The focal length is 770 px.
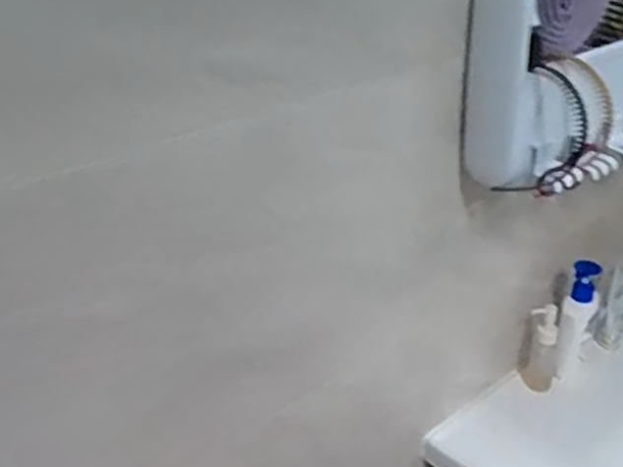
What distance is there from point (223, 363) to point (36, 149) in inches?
10.92

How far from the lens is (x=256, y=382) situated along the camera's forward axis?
710mm

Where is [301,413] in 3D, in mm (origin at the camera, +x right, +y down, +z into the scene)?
(-9, 174, 758)

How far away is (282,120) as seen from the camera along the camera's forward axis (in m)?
0.632

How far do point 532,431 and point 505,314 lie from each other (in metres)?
0.166

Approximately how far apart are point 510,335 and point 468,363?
8.9cm

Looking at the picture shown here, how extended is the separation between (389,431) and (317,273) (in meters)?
0.265

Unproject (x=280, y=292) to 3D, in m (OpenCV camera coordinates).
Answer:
(-0.028, 0.053, 0.696)

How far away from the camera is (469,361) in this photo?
3.155ft

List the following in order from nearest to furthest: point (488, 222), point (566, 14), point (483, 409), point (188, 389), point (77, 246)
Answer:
point (77, 246) < point (188, 389) < point (566, 14) < point (488, 222) < point (483, 409)

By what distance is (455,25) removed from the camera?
2.425 feet

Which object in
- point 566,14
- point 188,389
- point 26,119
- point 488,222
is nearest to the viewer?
point 26,119

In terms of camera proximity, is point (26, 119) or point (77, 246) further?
point (77, 246)

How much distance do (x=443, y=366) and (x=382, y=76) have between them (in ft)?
1.280

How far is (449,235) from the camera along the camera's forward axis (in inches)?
33.68

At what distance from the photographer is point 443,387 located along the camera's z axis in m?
0.940

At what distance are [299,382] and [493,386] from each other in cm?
37.4

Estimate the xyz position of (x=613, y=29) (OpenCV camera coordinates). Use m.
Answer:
(0.345, -0.232, 0.842)

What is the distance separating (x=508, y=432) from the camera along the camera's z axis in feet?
3.293

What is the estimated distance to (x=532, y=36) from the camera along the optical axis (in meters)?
0.726

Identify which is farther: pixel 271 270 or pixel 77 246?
pixel 271 270

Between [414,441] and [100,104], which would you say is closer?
[100,104]

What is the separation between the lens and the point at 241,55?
0.561 meters
